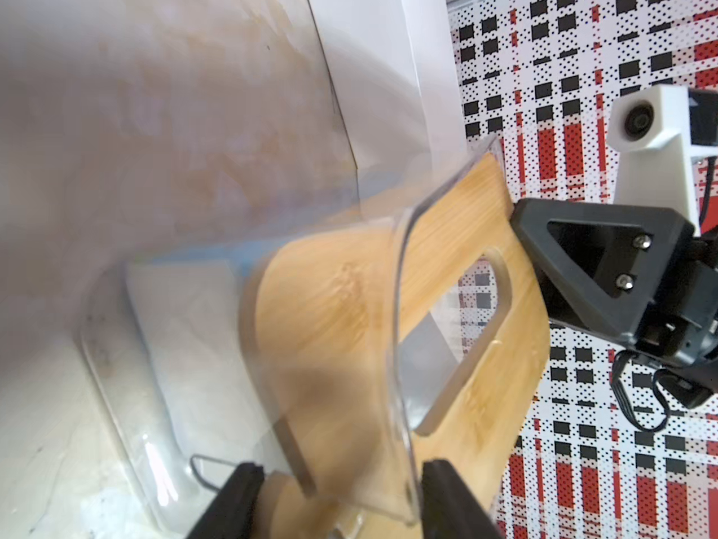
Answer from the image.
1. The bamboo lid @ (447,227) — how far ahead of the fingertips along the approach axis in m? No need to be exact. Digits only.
0.07
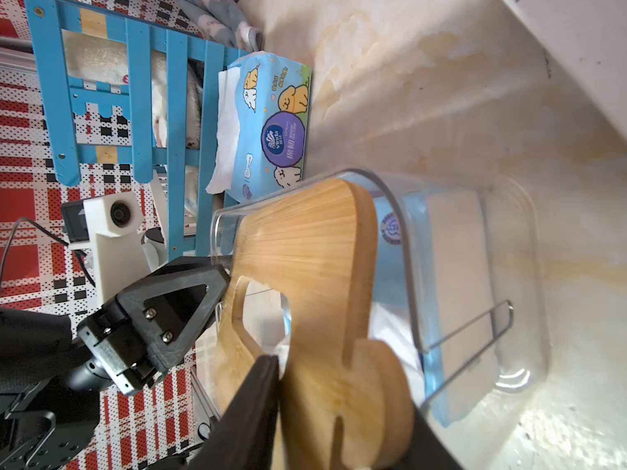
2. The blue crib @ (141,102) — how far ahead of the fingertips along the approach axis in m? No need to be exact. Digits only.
0.28
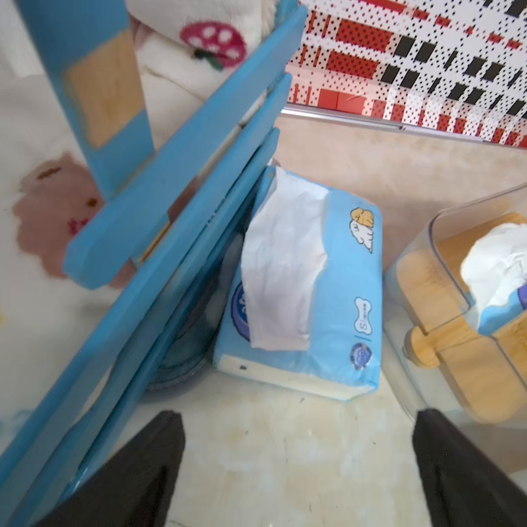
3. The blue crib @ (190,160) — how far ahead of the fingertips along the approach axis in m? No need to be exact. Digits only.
0.05
